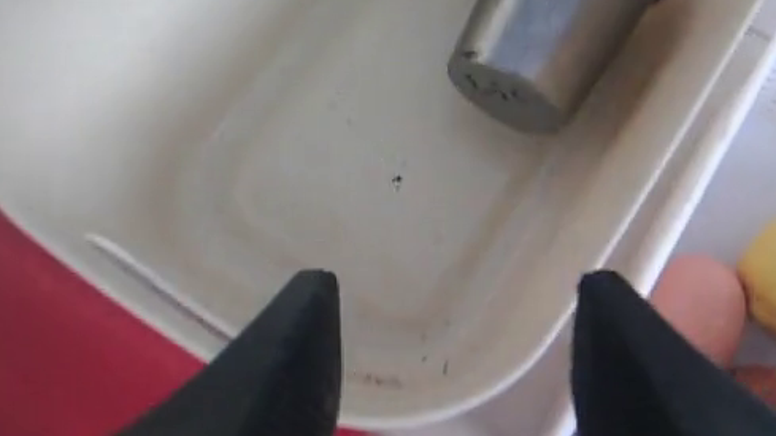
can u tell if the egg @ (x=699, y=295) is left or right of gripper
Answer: Right
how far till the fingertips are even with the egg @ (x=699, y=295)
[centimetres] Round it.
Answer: 15 cm
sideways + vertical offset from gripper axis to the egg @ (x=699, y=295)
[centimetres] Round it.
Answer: Right by 9 cm, down by 10 cm
